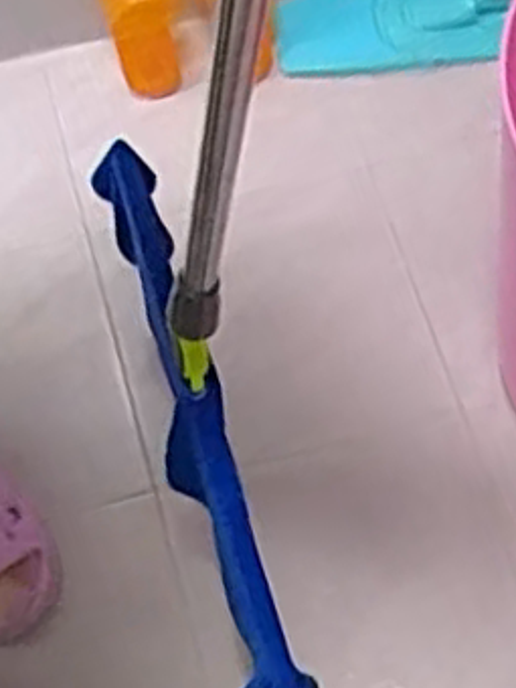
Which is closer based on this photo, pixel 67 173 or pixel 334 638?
pixel 334 638

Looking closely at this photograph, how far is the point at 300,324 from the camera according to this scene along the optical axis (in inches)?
45.58

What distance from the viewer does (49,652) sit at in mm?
1036

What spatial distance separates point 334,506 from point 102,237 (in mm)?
382

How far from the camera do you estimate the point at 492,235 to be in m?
1.186

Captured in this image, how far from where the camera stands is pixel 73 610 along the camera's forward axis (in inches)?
41.75

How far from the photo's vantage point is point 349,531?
3.525 ft

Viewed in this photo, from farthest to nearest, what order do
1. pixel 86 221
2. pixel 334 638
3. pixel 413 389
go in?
pixel 86 221 > pixel 413 389 > pixel 334 638

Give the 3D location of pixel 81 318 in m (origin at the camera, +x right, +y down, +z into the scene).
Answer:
(-0.176, -0.024, 1.215)

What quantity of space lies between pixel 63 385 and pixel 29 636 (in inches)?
10.13

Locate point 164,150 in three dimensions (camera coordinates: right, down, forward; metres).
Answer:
(-0.101, -0.208, 1.340)

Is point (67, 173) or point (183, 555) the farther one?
point (67, 173)

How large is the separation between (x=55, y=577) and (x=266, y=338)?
0.297 metres

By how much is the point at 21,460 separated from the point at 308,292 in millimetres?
319

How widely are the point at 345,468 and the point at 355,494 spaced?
1.06 inches

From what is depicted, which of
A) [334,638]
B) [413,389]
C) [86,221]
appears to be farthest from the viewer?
[86,221]

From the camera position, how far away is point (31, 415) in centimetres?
116.4

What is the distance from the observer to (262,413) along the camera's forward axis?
1116 millimetres

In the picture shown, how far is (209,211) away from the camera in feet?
2.210

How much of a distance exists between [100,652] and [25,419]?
0.816 feet

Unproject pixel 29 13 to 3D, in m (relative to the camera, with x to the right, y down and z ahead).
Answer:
(-0.239, -0.344, 1.316)

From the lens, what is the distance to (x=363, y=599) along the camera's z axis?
1.040 m

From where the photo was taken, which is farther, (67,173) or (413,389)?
(67,173)
